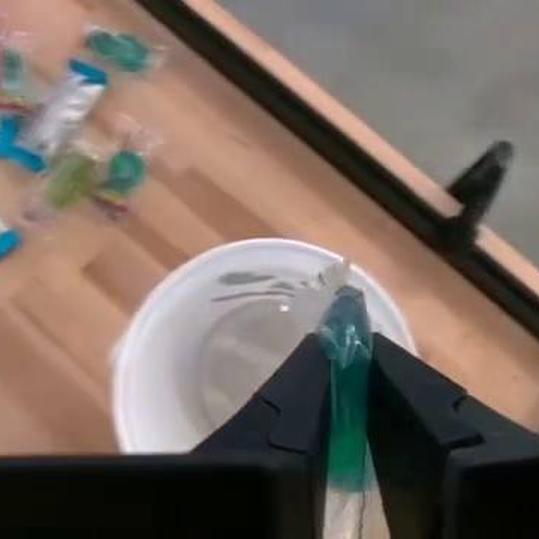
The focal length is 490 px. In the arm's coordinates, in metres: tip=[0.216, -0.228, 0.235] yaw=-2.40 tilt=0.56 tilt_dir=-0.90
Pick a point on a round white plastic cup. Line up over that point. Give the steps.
Round white plastic cup: pixel (175, 375)
Spot straight below the gripper: (307, 364)
Error right in the picture ≈ -0.087 m
Error up in the picture ≈ -0.007 m
Picture right, in the arm's axes = (cos(yaw), sin(yaw)) = (cos(-2.40), sin(-2.40)) = (-0.737, -0.675)
Picture up, in the arm's axes = (-sin(yaw), cos(yaw)) = (0.675, -0.737)
Move = error right · picture right + error up · picture up = -0.087 · (-0.737, -0.675) + (-0.007) · (0.675, -0.737) = (0.059, 0.064) m
Target = tip + move = (0.216, -0.228) + (0.059, 0.064) = (0.275, -0.164) m
Distance to move = √(0.059² + 0.064²) = 0.087 m
Lined up already (within 0.02 m)? 0.087 ≥ 0.02, so no
